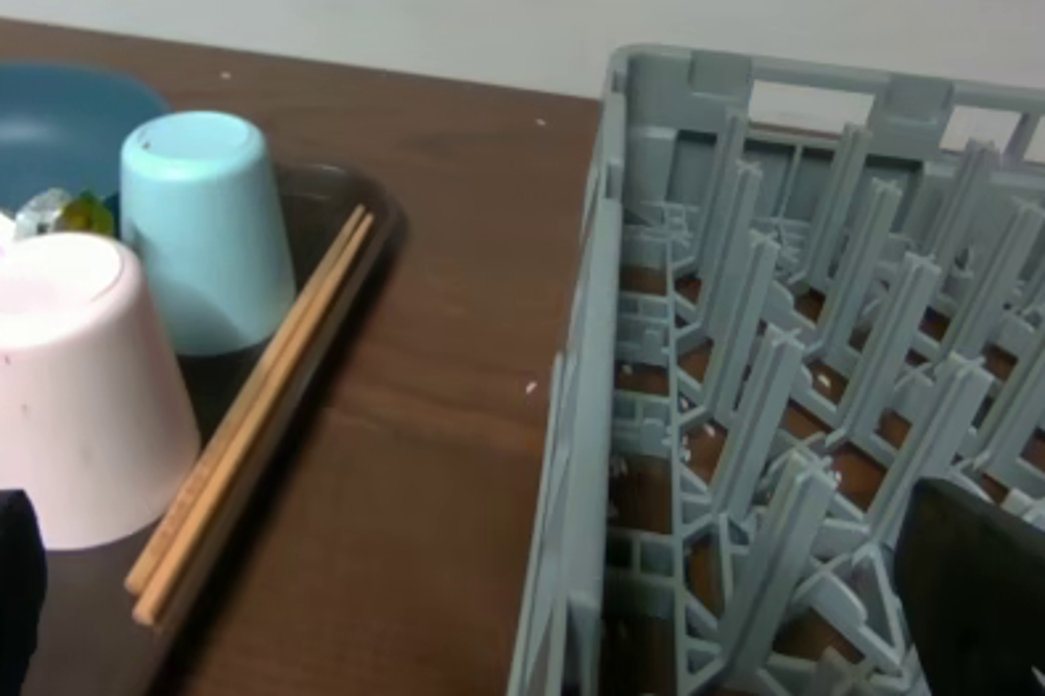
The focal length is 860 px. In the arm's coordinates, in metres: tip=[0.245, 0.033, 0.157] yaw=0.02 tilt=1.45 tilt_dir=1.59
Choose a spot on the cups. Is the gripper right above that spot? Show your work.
Cups: pixel (210, 223)
Going straight down, the gripper lands: below the image
Error right in the image: about -0.097 m
Error up in the image: about 0.223 m
Image right, in the arm's axes = (cos(yaw), sin(yaw)) = (cos(0.02), sin(0.02)) = (1.000, 0.020)
Image up, in the arm's axes = (-sin(yaw), cos(yaw)) = (-0.020, 1.000)
Move = error right * image right + error up * image up = -0.097 * (1.000, 0.020) + 0.223 * (-0.020, 1.000) = (-0.101, 0.221) m
Target = tip + move = (0.245, 0.033) + (-0.101, 0.221) = (0.144, 0.254) m
Distance to move = sqrt((-0.101)^2 + 0.221^2) = 0.243 m
Lined up (within 0.02 m)? 0.243 >= 0.02, so no
